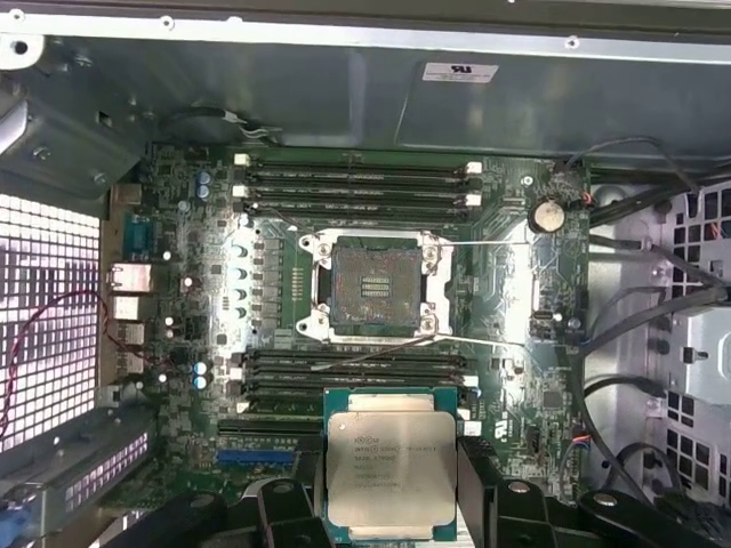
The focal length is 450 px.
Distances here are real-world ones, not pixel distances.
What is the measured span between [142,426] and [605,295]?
324mm

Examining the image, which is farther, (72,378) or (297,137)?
(297,137)

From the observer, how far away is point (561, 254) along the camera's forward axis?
30.6cm

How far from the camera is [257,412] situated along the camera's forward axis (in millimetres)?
300

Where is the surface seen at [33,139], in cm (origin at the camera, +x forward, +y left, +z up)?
(17.5, 13.0, 5.5)

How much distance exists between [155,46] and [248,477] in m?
0.238

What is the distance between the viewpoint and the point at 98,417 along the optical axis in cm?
26.3

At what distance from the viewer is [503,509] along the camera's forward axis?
0.101m

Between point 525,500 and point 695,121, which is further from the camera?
point 695,121

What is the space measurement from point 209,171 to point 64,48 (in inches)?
5.40

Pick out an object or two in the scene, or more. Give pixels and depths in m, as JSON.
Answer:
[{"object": "chip", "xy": [388, 470], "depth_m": 0.147}, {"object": "dark square socket", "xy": [371, 287], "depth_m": 0.300}]

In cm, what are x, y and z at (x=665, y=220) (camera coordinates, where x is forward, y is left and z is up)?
(32.0, -21.5, 4.2)

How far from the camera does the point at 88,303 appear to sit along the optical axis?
10.03 inches

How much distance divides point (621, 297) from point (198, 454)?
313 mm

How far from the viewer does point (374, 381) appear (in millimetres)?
299

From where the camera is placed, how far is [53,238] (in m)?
0.223

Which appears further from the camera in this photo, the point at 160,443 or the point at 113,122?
the point at 160,443

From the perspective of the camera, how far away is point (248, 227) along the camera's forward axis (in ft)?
0.987
